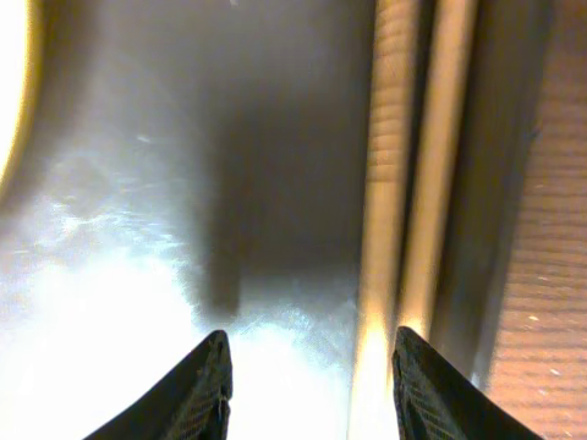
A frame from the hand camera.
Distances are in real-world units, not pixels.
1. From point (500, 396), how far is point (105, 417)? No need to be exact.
~12 cm
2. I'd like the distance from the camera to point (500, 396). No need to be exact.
~12 cm
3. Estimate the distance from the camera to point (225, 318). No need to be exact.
~11 cm
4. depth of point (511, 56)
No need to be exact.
~10 cm
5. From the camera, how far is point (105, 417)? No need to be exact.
~11 cm
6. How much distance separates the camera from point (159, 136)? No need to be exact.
~10 cm
